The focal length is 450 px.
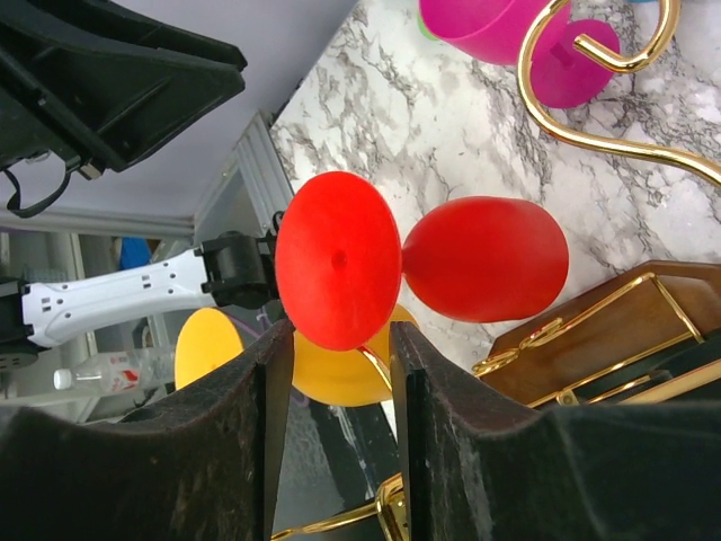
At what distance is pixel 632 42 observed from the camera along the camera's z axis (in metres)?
0.352

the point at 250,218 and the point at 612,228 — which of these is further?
the point at 250,218

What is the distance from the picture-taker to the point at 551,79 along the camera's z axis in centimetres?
39.2

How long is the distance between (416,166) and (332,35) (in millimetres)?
292

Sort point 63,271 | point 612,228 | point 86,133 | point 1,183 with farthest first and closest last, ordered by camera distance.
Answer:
1. point 63,271
2. point 1,183
3. point 612,228
4. point 86,133

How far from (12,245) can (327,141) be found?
8.256 feet

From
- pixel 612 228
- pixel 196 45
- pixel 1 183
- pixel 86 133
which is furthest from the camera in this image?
pixel 1 183

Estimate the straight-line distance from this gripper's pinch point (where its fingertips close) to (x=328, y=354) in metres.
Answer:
0.153

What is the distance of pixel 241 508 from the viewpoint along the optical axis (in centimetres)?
7.7

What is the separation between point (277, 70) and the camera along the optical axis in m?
0.667

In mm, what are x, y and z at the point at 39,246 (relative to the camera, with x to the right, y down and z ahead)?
(-1780, -145, 2417)

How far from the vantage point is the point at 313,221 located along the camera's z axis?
19.6cm

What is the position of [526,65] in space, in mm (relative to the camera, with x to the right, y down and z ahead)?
(55, -69, 148)

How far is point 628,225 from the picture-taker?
352 mm

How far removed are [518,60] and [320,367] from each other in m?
0.216

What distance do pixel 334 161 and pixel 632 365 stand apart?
0.421 m

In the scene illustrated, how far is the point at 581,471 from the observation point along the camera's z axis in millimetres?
32

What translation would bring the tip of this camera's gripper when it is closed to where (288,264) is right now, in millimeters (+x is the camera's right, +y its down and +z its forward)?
(-28, -22, 59)

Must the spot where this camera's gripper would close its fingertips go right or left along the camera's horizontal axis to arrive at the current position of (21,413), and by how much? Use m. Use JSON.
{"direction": "left", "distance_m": 0.020}

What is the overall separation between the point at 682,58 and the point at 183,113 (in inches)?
14.05

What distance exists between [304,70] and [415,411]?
69.4cm

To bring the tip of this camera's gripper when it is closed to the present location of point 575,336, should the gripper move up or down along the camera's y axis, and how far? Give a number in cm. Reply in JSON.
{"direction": "down", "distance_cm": 3.5}

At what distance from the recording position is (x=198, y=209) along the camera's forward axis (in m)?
0.864

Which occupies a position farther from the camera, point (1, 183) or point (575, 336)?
point (1, 183)

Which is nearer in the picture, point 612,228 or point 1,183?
point 612,228

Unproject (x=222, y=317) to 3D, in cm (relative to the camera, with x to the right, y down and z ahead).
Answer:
(-7.9, 2.5, 24.8)

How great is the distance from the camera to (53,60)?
206 mm
